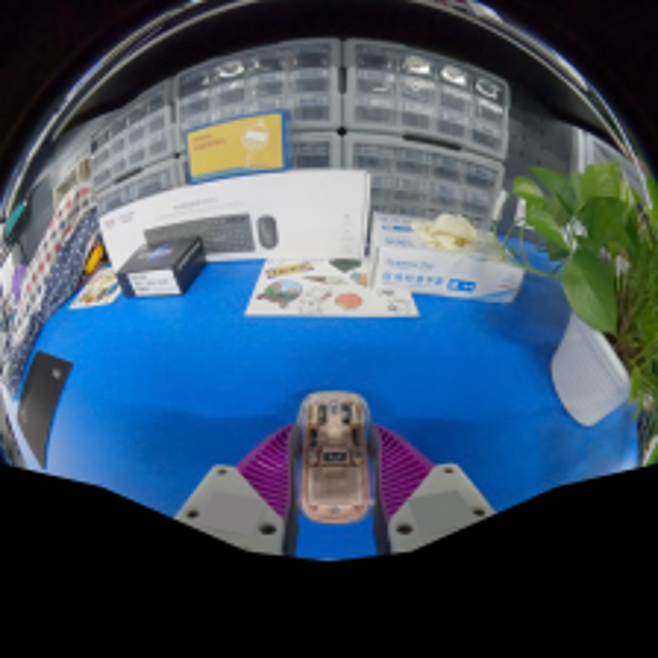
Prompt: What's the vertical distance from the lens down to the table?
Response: It's 20.2 centimeters up.

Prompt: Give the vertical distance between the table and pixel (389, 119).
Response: It's 22.9 centimeters up.

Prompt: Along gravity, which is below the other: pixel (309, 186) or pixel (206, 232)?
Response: It's pixel (206, 232).

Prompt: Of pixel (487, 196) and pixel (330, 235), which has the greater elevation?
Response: It's pixel (487, 196).

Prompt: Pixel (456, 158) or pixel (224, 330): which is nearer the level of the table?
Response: It's pixel (224, 330).

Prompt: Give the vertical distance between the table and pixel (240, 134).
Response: Its height is 20.9 centimeters.

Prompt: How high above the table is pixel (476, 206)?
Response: Its height is 9.9 centimeters.

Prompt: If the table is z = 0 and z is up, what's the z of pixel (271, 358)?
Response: It's 0.0 centimeters up.

